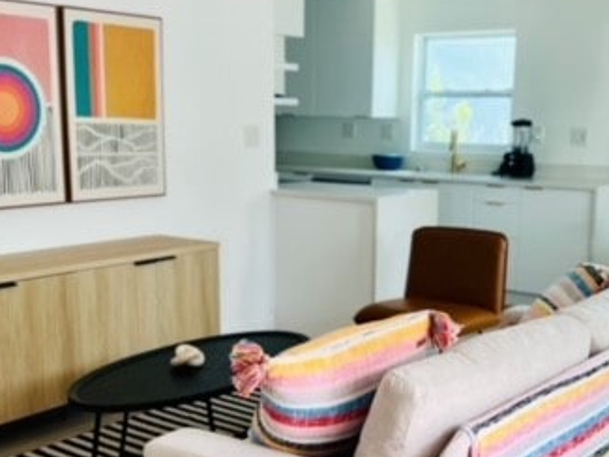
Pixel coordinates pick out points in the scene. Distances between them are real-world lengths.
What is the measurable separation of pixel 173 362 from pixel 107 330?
73cm

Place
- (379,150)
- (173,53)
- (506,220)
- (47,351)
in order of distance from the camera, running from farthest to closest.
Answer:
(379,150)
(506,220)
(173,53)
(47,351)

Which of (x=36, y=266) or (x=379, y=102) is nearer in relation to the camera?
(x=36, y=266)

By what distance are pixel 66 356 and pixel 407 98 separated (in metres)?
4.26

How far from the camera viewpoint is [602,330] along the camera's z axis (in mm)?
2523

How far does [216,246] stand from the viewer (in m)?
4.32

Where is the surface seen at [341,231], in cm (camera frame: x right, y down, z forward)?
(22, 2, 506)

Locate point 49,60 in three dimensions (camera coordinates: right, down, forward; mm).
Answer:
(-1160, -761, 4016)

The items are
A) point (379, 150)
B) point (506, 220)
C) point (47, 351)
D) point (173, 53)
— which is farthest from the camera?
point (379, 150)

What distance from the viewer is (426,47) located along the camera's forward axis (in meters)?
7.09

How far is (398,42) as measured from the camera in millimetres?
7094

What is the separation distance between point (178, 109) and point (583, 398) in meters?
3.03

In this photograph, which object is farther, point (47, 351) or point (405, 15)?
point (405, 15)

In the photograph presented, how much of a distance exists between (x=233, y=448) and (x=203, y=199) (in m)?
3.02

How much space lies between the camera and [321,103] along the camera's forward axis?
718 cm

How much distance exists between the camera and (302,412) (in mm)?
1960

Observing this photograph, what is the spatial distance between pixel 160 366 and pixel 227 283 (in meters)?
1.90

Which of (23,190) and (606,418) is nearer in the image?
(606,418)

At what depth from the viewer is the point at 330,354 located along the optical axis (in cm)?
200

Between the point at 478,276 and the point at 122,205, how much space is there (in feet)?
6.02

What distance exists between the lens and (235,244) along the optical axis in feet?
16.9

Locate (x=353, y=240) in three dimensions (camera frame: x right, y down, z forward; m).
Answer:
(0.29, 0.07, 5.02)

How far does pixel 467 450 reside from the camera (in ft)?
5.98
